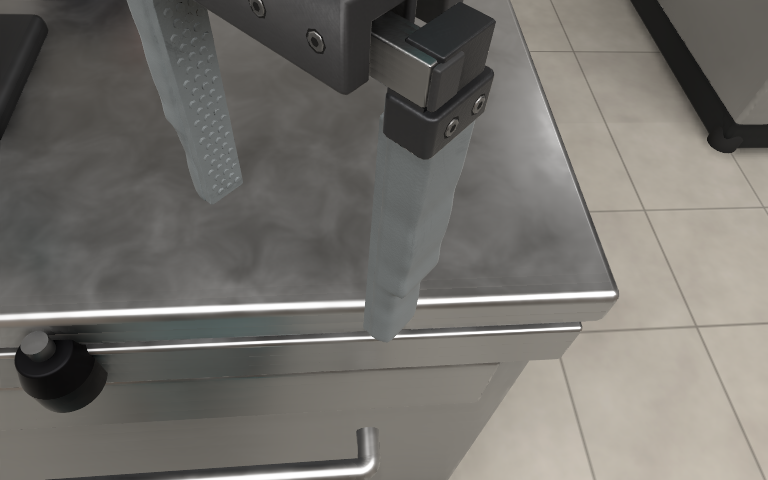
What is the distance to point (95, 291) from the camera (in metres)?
0.46

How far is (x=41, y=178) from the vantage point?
0.52 metres

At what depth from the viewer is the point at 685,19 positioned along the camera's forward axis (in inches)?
80.07

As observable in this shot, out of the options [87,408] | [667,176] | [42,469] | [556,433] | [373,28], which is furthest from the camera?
[667,176]

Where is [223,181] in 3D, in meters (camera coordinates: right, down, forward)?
(-0.064, -0.023, 0.222)

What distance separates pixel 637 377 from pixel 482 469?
1.569 feet

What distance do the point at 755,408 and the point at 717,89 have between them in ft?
3.49

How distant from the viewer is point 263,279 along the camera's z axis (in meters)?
0.47

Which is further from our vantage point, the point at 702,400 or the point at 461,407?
the point at 702,400

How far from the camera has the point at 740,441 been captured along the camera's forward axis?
133.9cm

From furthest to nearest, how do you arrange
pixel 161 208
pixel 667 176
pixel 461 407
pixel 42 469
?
pixel 667 176, pixel 42 469, pixel 461 407, pixel 161 208

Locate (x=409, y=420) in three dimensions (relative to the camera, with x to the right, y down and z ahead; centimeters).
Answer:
(3.6, 25.2, 78.1)

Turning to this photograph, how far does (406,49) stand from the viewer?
99mm

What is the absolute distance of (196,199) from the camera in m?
0.52

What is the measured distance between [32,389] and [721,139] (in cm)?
207.8

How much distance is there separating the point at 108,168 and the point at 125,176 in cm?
2.0

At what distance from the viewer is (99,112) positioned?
22.67 inches

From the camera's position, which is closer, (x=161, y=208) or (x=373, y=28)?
(x=373, y=28)

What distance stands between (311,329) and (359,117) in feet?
0.78

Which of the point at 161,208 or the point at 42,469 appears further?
the point at 42,469

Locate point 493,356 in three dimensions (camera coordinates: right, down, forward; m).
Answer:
(0.109, 0.116, 0.556)

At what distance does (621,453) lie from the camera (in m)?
1.30

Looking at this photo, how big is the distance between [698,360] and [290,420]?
1.19 meters
